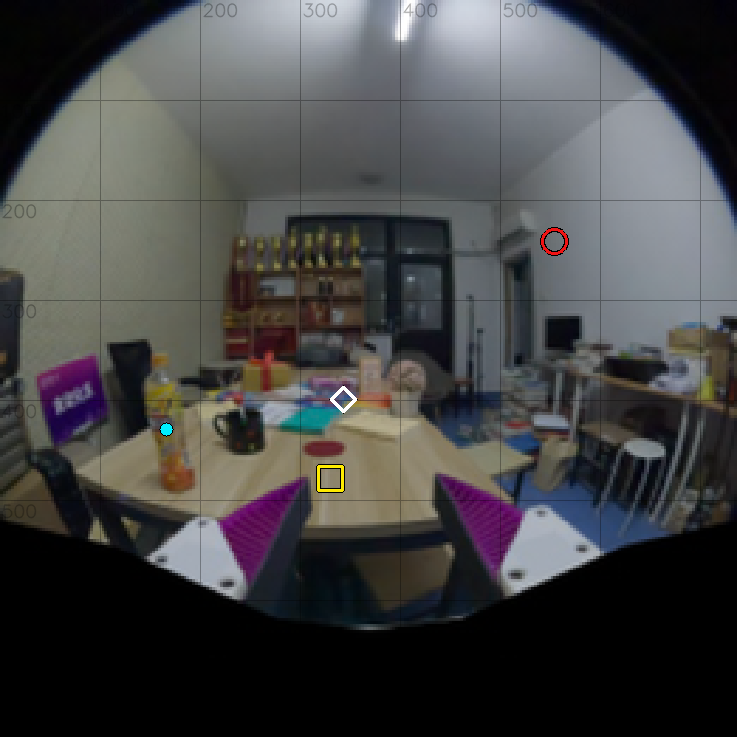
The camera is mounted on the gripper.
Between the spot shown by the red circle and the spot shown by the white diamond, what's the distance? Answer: 9.3 ft
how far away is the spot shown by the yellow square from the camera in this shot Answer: 1.5 ft
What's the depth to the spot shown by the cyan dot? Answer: 1.1 ft
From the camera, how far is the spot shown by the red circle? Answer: 7.7 ft
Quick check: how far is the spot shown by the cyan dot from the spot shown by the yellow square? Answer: 0.9 ft
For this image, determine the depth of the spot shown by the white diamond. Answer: 3.2 ft
